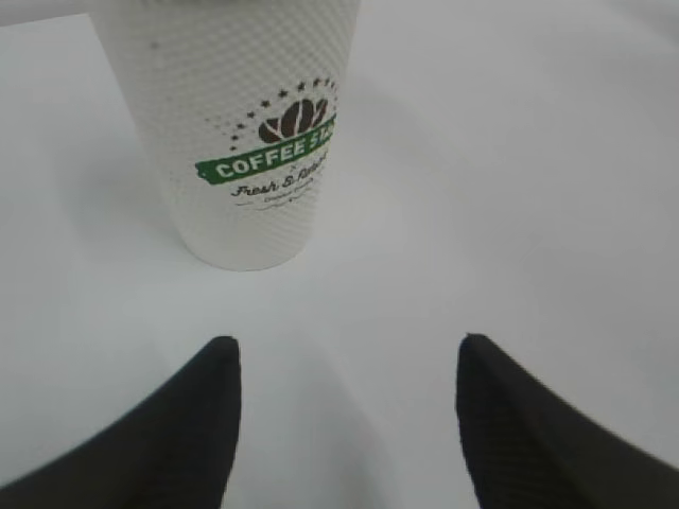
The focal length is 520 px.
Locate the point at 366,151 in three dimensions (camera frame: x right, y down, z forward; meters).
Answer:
(0.014, -0.045, 0.274)

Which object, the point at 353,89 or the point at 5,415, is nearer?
the point at 5,415

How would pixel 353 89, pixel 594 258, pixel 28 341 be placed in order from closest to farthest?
pixel 28 341
pixel 594 258
pixel 353 89

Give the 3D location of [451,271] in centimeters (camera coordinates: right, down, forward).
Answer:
(4.8, 1.5, 22.2)

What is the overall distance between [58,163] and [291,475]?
0.591ft

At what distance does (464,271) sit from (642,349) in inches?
2.84

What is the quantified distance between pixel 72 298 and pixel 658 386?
0.715 ft

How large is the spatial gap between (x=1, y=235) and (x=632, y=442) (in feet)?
0.816

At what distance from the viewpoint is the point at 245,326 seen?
195 millimetres

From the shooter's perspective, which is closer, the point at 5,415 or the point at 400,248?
the point at 5,415

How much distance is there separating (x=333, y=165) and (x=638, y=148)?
174 millimetres

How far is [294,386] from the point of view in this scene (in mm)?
180

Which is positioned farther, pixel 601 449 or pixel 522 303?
pixel 522 303

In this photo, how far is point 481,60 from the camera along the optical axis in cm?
35.0

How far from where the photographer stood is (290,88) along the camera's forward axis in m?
0.148

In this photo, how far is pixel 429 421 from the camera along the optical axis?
0.575 feet

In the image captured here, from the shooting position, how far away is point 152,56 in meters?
0.131

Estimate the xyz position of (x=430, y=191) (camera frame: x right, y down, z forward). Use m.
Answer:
(0.045, -0.023, 0.256)

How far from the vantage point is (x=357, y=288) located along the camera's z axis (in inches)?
8.32

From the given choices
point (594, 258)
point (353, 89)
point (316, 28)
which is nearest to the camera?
point (316, 28)

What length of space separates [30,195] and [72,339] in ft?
0.270

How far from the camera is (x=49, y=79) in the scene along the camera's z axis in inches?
11.48

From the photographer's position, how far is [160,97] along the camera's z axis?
0.142 meters
